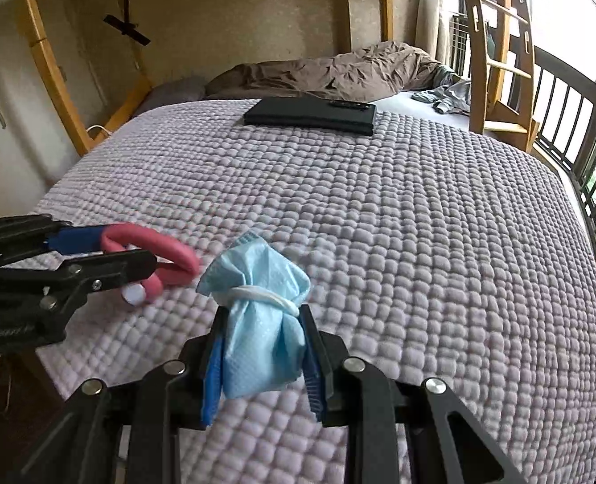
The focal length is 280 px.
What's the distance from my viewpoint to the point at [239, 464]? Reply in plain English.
Measured from the camera, the point at [239, 464] is 87 millimetres away.
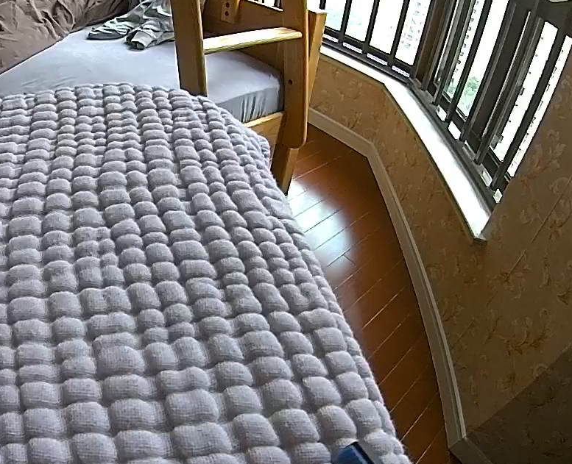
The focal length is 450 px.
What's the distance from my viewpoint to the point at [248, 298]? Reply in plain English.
Measured from the camera, the point at [248, 298] is 135 millimetres away.
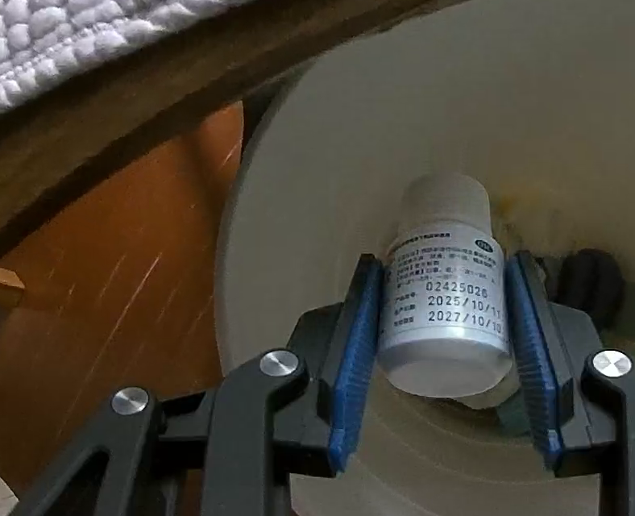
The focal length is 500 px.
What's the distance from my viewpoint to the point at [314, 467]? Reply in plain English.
Measured from the camera, the point at [314, 467] is 73 millimetres away.
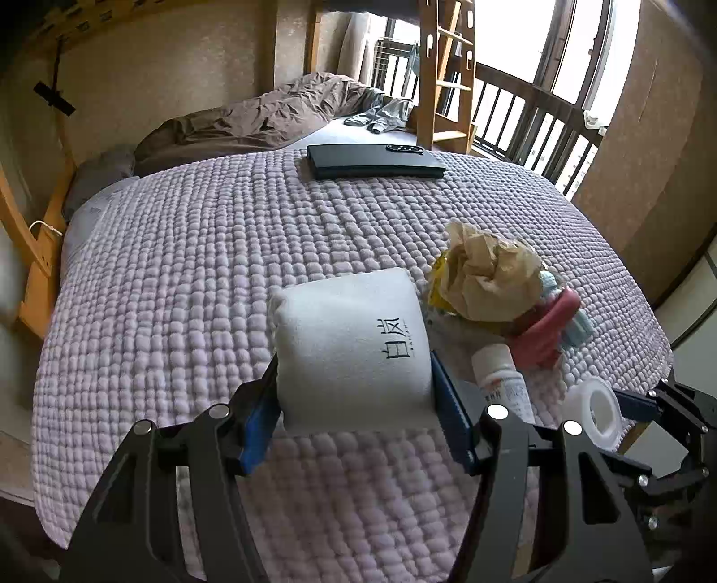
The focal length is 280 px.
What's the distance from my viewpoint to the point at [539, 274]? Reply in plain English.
Measured from the camera, the point at [539, 274] is 122 millimetres away.
